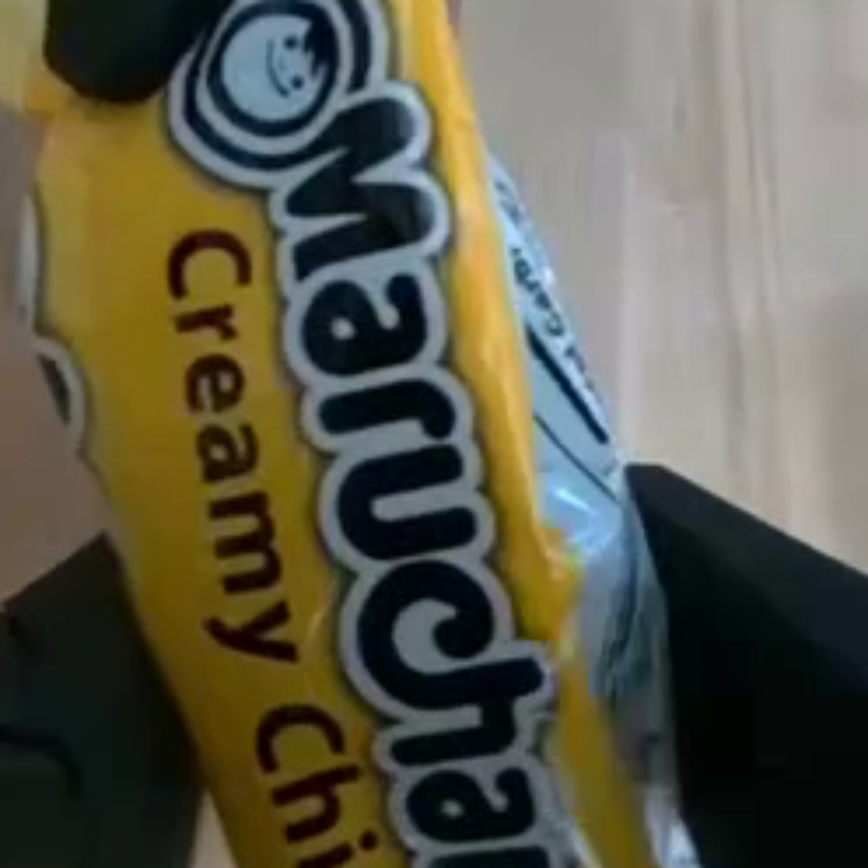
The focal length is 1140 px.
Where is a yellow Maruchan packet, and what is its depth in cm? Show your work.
Pixel: (351, 453)
Opposite edges: (120, 531), (580, 362)
Span in the image = √((580 − 120)² + (531 − 362)²) = 490 px
Physical span ≈ 3.4 cm
Depth = focal length × physical span ÷ span in the image = 1140 × 3.4 ÷ 490 = 7.9 cm
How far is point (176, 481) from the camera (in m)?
0.074
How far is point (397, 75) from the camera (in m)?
0.072
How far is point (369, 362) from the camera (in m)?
0.071
